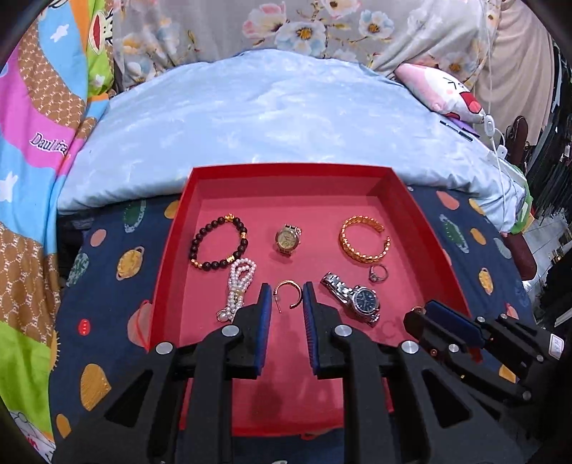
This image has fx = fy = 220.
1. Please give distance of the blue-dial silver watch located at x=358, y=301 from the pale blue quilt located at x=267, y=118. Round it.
roughly 12 inches
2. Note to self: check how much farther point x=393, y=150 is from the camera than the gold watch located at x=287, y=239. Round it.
Around 4 inches deeper.
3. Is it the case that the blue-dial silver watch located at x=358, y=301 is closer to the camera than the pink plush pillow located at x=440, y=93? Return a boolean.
True
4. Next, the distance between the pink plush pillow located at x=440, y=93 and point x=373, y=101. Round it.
It comes to 15 inches.
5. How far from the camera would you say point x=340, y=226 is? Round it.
9 inches, roughly.
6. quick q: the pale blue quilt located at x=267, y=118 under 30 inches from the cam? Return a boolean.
True
